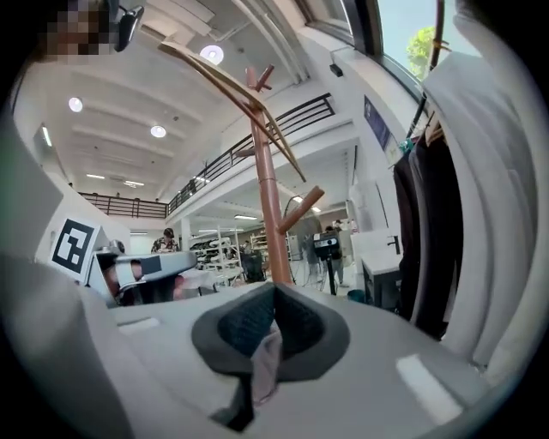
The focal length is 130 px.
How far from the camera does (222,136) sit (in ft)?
11.45

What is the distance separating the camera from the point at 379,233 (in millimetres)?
1298

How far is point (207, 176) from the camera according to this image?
3573 millimetres

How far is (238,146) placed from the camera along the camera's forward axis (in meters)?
2.93

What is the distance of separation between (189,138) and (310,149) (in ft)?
15.43

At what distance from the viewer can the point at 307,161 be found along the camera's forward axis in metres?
2.06

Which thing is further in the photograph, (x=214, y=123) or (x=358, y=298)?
(x=214, y=123)

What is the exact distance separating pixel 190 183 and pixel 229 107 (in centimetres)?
286.1

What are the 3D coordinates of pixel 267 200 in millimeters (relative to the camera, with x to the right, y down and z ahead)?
(-14, -30, 211)

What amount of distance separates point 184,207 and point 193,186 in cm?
79.7

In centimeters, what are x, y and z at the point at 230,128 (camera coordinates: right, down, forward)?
(-137.4, -273.3, 334.2)

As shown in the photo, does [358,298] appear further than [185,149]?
No

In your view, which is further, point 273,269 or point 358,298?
point 358,298

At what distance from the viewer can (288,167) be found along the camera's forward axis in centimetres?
217.6

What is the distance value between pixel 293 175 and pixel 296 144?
1.09 meters

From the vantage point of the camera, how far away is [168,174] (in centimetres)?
464.6

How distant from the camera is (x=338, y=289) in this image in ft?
8.01

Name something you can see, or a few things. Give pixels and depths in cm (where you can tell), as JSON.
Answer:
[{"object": "coat rack", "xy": [268, 206], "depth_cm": 20.9}, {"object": "cap", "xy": [262, 360]}]
